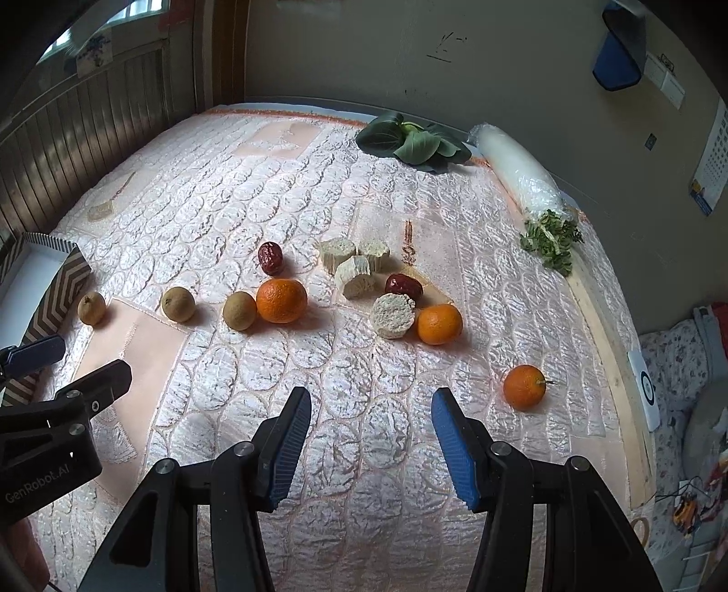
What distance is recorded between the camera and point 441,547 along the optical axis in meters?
0.121

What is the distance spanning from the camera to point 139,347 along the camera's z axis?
14.9 cm

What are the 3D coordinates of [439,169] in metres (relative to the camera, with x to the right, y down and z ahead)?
(0.102, -0.211, 0.336)

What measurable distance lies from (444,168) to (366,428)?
1.164 feet

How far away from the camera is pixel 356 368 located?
174 millimetres

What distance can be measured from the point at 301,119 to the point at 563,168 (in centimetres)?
62.1

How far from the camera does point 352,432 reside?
153 millimetres

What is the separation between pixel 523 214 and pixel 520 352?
0.217 metres

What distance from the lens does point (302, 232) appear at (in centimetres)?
23.0

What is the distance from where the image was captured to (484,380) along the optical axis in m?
0.183

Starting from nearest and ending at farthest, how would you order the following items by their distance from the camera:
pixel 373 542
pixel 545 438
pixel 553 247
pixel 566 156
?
pixel 373 542, pixel 545 438, pixel 553 247, pixel 566 156

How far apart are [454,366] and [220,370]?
154mm

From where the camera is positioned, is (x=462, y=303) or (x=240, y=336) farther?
(x=462, y=303)

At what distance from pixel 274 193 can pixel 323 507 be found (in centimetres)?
27.6

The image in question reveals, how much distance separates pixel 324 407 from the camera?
15.8cm

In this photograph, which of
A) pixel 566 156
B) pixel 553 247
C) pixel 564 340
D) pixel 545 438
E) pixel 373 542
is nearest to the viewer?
pixel 373 542

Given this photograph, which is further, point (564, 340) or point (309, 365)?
point (564, 340)

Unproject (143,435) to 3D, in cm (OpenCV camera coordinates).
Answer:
(-13.8, 7.0, 12.2)

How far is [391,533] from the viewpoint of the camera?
124mm

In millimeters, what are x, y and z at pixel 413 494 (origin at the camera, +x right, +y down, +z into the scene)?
(27, 98, 137)

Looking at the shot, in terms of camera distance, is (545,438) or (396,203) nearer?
(545,438)

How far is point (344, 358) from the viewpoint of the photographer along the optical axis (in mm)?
176

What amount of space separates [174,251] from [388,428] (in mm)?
224
